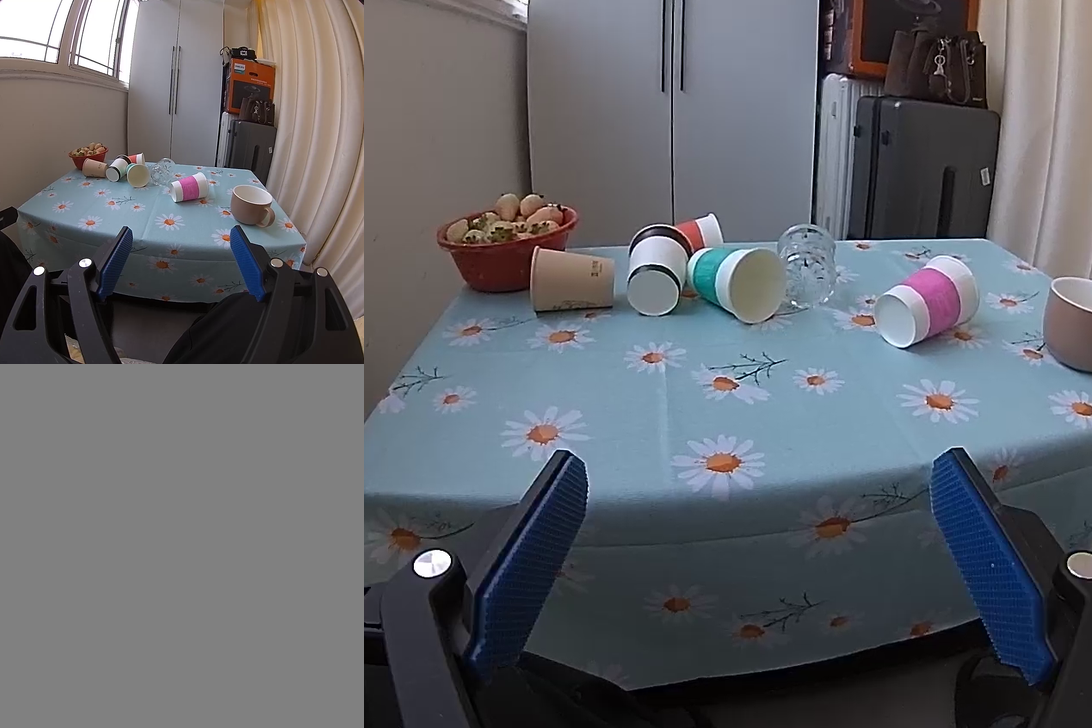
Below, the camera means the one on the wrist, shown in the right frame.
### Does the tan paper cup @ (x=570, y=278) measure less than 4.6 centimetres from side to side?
No.

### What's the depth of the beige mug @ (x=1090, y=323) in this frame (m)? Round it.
0.41 metres.

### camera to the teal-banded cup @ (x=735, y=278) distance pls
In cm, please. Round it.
50 centimetres.

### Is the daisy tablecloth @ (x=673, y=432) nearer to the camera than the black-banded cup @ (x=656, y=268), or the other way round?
The daisy tablecloth.

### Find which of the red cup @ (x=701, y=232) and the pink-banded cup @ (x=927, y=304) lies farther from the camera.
The red cup.

